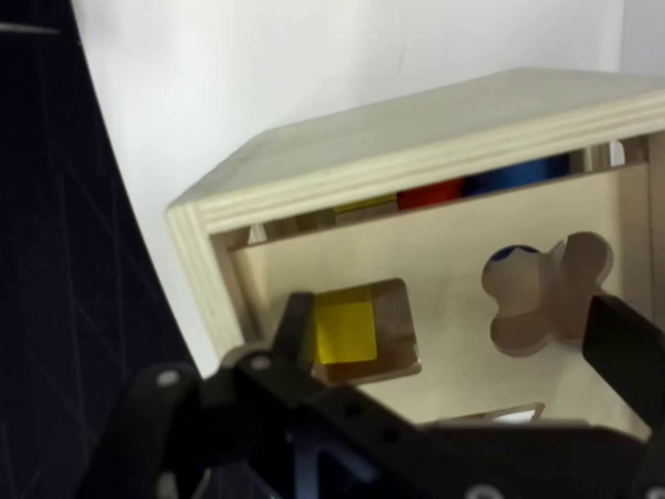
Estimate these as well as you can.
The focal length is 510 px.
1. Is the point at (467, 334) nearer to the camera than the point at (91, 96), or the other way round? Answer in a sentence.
Weighing the point at (91, 96) against the point at (467, 334) for camera distance, the nearer is the point at (467, 334).
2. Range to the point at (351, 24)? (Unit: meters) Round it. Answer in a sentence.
The point at (351, 24) appears at a camera distance of 0.24m.
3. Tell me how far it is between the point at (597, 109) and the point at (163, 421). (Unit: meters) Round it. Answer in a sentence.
The point at (597, 109) and the point at (163, 421) sit about 0.13m from each other.
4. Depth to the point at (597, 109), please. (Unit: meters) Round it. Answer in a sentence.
The distance from the camera to the point at (597, 109) is 0.13m.
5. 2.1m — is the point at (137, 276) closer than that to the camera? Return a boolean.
True
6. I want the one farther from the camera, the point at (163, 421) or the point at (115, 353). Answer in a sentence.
When the point at (163, 421) and the point at (115, 353) are compared by camera distance, the farther is the point at (115, 353).
